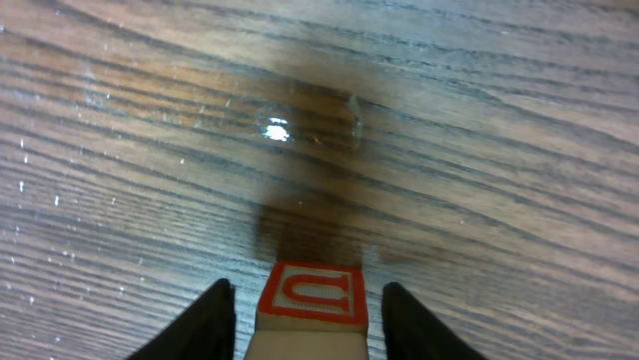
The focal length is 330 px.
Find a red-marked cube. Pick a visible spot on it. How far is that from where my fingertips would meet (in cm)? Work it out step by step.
Where the fingertips would meet: at (315, 297), depth ≈ 9.5 cm
Red-marked cube: at (314, 295), depth ≈ 9.2 cm
Ahead = object depth − fingertip depth = 9.2 − 9.5 = -0.3 cm
Right of the fingertips ≈ -0.1 cm
Down from the fingertips ≈ -0.2 cm
Distance = √(ahead² + right² + down²) = √((-0.3)² + (-0.1)² + (-0.2)²) = 0.4 cm
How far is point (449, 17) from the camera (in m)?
0.093
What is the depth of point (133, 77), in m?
0.102
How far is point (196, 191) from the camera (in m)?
0.109
